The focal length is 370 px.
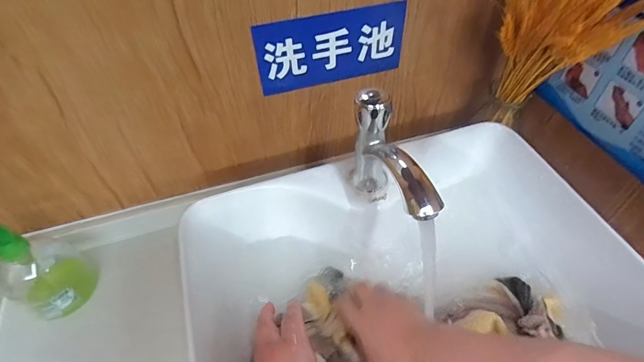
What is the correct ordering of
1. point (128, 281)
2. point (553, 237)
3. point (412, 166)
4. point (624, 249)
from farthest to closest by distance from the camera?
1. point (128, 281)
2. point (553, 237)
3. point (624, 249)
4. point (412, 166)

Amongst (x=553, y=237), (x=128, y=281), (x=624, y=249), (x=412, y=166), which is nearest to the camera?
(x=412, y=166)

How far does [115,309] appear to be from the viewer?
50.8cm

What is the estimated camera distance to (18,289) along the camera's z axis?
0.491 metres

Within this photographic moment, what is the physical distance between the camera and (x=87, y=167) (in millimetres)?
502

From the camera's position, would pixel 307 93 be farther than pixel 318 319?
Yes

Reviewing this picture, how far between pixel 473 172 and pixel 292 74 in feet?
0.966

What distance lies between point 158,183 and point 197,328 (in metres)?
0.267

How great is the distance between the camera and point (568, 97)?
0.520 metres

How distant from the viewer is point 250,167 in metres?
0.594

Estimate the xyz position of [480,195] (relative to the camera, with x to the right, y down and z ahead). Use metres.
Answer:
(0.230, 0.020, 0.534)

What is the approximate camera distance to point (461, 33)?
0.525 m

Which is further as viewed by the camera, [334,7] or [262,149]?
[262,149]

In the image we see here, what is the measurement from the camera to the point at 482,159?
0.533 m

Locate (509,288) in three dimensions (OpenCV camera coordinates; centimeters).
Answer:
(23.7, 13.5, 46.7)

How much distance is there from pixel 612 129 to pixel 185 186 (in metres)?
0.602

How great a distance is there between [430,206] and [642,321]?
28.4cm

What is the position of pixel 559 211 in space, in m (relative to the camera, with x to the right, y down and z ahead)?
(0.302, 0.038, 0.466)

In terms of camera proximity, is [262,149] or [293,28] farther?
[262,149]

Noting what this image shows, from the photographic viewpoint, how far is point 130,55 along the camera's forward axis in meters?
0.413

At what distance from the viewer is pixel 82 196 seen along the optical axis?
534 mm

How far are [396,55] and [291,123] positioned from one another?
0.590 feet
